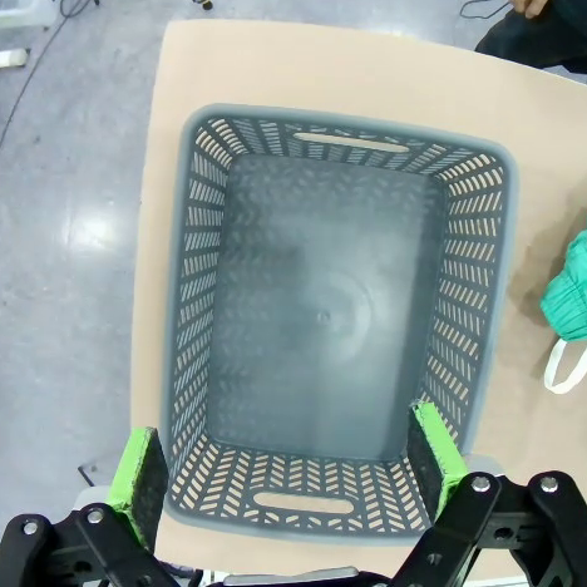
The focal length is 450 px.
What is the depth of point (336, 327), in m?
0.412
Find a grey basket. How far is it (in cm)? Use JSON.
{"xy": [340, 242], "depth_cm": 40.1}
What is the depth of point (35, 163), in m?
1.259
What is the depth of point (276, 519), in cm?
32.3
